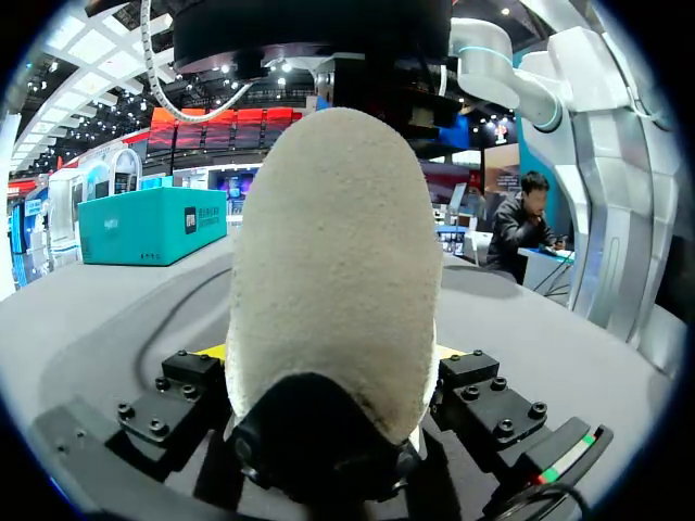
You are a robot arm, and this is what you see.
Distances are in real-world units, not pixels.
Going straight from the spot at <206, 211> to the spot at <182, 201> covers 12.7 cm.
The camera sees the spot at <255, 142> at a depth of 483.1 cm.
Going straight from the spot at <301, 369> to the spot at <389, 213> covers 4.6 cm.
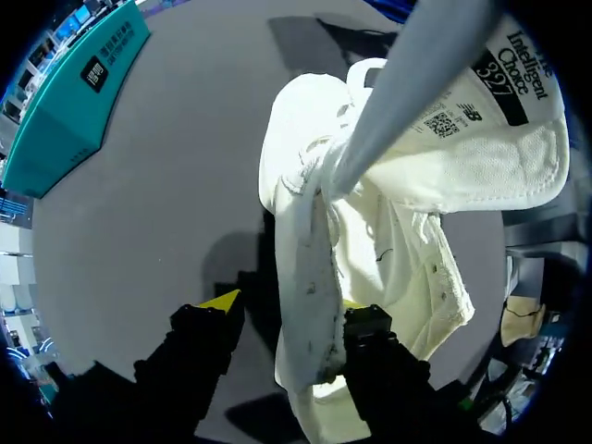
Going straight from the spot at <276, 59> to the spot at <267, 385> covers 37.6 cm.
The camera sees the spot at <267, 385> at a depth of 14.2 cm.
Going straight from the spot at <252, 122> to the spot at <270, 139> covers 3.1 cm.
